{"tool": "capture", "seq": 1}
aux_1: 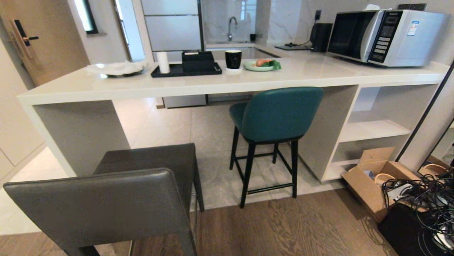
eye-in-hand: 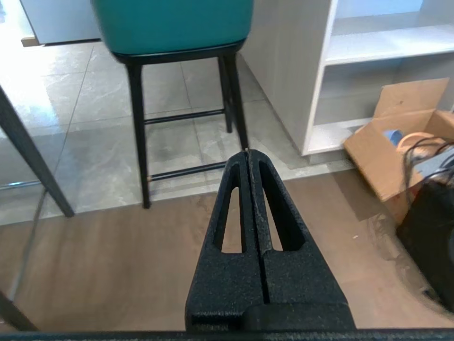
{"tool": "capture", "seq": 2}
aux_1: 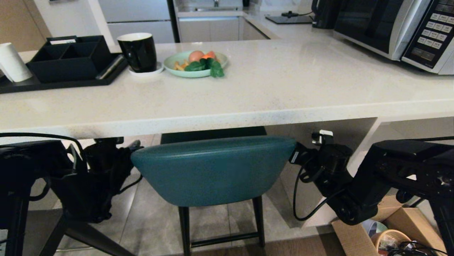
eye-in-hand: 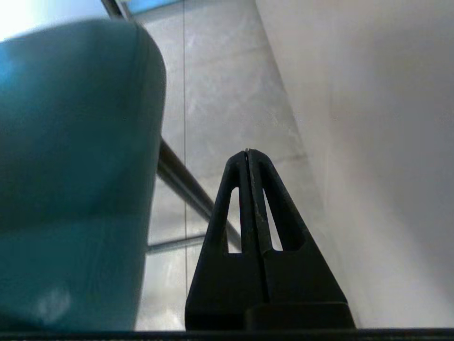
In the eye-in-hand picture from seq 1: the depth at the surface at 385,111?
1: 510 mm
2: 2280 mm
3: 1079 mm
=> 3
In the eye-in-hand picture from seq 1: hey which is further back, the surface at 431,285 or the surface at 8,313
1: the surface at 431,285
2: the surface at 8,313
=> 1
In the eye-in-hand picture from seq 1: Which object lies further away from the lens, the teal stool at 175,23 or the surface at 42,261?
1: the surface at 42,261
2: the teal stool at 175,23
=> 1
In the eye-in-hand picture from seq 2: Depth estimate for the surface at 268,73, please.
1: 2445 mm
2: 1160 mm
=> 2
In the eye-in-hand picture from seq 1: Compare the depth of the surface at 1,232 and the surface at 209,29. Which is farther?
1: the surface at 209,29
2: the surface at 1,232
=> 2
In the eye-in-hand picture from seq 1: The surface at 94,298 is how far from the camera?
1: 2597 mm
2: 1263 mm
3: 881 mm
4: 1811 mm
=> 3
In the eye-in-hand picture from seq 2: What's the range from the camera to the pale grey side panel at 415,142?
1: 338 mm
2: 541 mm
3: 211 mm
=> 3
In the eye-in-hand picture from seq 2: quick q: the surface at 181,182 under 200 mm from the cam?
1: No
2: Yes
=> 1
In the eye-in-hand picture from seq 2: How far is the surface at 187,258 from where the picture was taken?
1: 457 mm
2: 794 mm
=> 2
